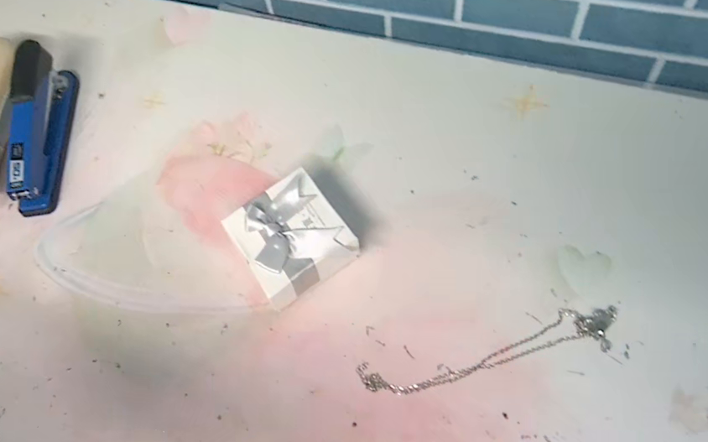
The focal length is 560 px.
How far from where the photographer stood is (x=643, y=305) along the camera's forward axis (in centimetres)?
42.2

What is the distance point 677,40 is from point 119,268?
1.486 feet

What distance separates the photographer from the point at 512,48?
1.725 ft

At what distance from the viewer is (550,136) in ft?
1.587

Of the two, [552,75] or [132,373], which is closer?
[132,373]

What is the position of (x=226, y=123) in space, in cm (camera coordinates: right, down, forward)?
(-11.9, -8.2, 51.2)

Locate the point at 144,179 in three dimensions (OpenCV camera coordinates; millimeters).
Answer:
(-191, -35, 491)

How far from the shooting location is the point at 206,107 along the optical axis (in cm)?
52.2

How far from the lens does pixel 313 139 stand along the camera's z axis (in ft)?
1.636

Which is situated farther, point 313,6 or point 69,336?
point 313,6

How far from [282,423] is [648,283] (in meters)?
0.265

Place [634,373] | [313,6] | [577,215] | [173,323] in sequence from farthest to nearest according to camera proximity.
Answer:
[313,6] > [577,215] > [173,323] > [634,373]

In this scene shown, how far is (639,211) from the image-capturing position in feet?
1.484

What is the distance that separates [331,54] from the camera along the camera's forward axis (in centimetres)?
53.8

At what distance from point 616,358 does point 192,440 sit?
0.290m

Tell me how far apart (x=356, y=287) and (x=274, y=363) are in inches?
3.21

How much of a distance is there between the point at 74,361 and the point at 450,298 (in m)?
0.294

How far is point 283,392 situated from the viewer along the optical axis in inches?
15.75

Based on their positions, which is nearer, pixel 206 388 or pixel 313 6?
pixel 206 388

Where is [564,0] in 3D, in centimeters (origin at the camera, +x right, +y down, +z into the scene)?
(15.1, -15.3, 47.3)

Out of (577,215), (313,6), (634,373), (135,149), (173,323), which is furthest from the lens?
(313,6)

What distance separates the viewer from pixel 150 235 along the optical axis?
0.465 meters

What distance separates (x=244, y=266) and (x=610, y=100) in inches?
12.26
